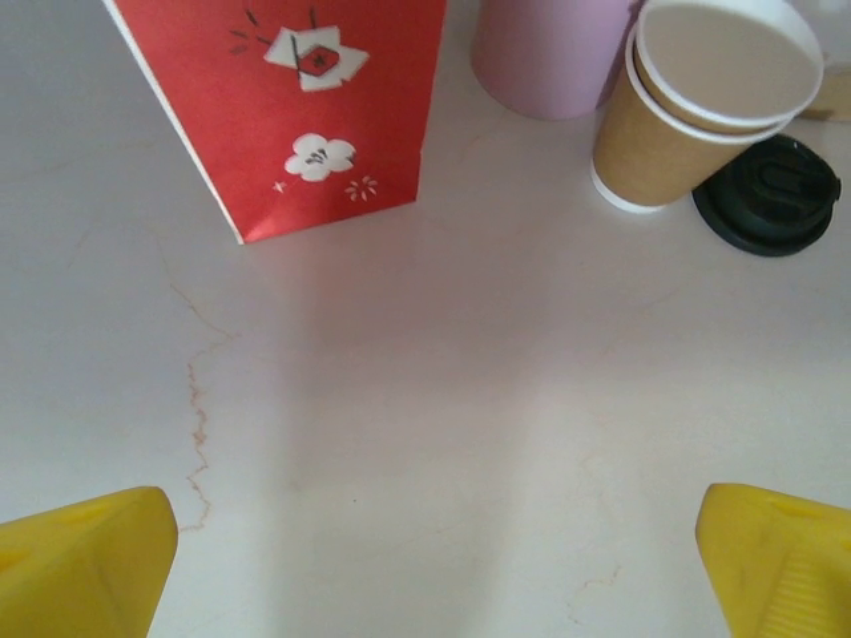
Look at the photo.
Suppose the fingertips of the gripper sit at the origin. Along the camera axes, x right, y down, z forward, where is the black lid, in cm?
(20.7, -10.6, 22.4)
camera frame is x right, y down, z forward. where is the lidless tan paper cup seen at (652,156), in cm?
(11.8, -8.5, 27.2)
